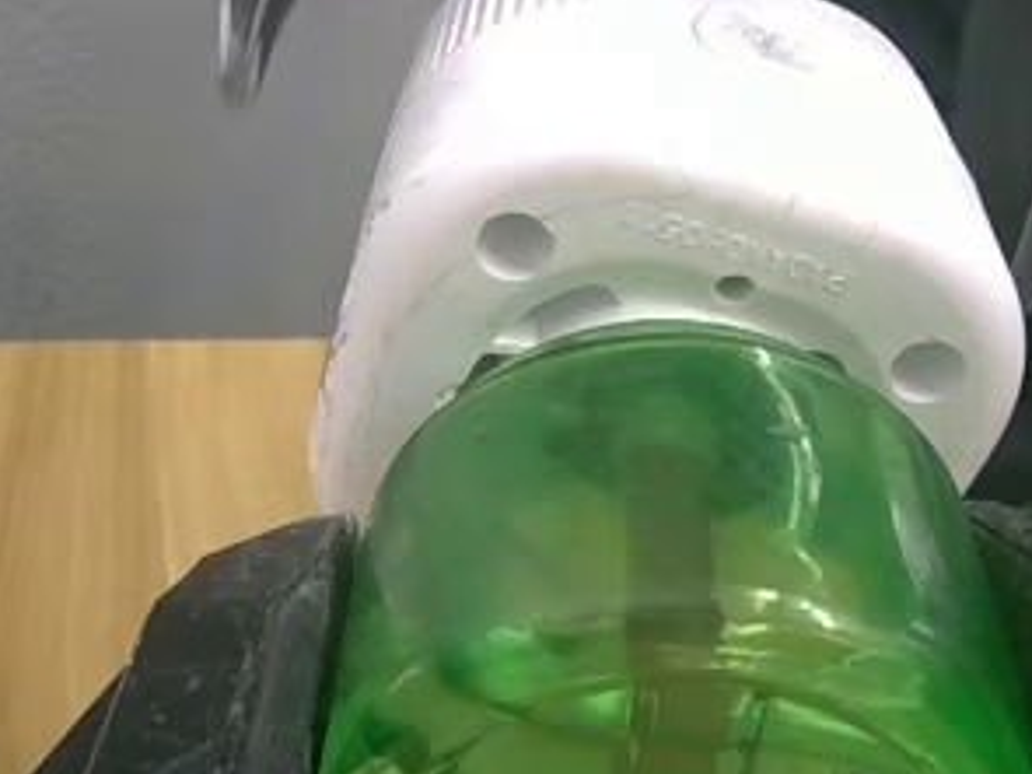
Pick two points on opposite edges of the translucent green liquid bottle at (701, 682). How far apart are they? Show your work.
True size ≈ 3.9 cm
Opposite edges: (337, 682), (1012, 682)
Size in pixels = 1012 - 337 = 675 px
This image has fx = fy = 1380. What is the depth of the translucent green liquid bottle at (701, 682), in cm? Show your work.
Distance = focal length * true size / size in pixels = 1380 * 3.9 / 675 = 8.0 cm
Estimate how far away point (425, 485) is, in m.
0.09
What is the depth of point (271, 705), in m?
0.07
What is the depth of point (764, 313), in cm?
9.6
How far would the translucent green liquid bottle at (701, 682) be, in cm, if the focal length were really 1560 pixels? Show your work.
Distance = focal length * true size / size in pixels = 1560 * 3.9 / 675 = 9.0 cm
